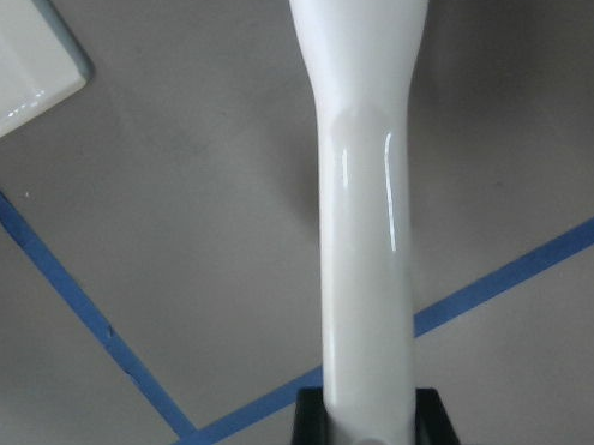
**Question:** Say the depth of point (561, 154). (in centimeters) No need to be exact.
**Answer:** 20 centimeters

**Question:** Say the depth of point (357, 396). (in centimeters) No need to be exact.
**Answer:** 14 centimeters

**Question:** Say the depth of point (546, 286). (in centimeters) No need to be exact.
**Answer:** 21 centimeters

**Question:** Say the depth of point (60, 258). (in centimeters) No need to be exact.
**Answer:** 24 centimeters

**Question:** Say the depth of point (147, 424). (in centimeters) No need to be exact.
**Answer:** 26 centimeters

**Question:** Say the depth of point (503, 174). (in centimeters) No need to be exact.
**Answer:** 20 centimeters

